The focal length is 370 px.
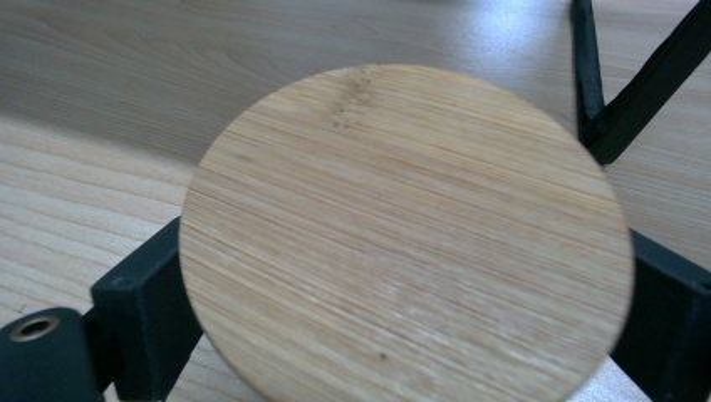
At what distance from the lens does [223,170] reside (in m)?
0.078

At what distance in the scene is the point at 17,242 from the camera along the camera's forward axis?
0.186m

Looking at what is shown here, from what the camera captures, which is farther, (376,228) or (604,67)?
(604,67)

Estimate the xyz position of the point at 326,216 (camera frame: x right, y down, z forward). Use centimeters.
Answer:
(-0.6, 0.3, 7.1)

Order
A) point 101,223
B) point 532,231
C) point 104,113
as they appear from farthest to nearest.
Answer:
point 104,113
point 101,223
point 532,231

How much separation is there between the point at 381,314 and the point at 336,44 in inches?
10.79

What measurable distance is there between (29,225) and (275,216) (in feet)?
0.651

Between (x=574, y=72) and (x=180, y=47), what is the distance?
0.304 meters

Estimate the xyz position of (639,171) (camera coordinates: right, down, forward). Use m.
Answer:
(0.171, -0.018, 0.217)

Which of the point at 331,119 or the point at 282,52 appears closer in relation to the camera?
the point at 331,119

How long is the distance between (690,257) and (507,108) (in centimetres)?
17.4

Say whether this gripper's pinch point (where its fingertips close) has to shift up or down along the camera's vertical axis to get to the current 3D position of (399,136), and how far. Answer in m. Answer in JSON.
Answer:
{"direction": "up", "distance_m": 0.021}

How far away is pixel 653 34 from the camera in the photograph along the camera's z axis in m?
0.301

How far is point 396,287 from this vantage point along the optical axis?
0.206 ft

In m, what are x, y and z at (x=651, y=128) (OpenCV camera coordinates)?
(0.195, -0.048, 0.239)

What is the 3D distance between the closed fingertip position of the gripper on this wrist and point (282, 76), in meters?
0.194

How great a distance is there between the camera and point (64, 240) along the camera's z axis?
0.187m

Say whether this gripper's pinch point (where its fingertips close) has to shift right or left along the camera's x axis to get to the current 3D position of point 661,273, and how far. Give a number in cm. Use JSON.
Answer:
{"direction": "right", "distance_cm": 5.1}

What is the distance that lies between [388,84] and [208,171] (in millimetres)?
47

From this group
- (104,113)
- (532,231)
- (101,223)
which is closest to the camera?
(532,231)

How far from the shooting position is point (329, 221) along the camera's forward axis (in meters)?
0.070

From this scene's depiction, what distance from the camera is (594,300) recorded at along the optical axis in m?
0.061

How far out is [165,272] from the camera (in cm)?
7.4

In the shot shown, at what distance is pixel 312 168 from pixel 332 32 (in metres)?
0.262

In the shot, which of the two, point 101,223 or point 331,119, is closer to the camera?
point 331,119

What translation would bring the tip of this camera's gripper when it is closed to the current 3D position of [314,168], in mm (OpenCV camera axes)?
(-17, -13, -35)

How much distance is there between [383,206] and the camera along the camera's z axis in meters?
0.071
